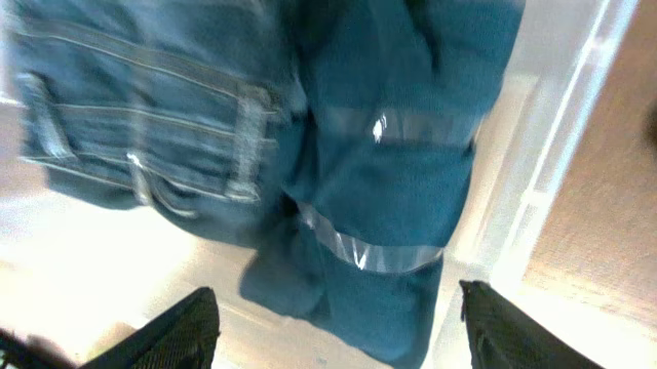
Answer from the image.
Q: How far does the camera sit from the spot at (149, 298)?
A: 37.6 centimetres
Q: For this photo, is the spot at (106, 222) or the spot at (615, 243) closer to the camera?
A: The spot at (615, 243)
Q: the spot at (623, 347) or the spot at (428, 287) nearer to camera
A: The spot at (428, 287)
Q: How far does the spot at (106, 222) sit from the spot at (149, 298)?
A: 10.0 centimetres
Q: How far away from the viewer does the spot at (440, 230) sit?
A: 15.4 centimetres
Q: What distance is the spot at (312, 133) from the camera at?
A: 20.4 centimetres
